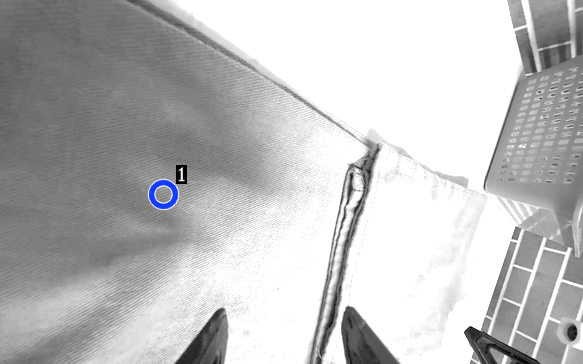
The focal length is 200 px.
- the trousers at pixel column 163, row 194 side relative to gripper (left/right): left
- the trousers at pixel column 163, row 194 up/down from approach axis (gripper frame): up by 39 mm
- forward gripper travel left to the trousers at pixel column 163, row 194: 38 mm
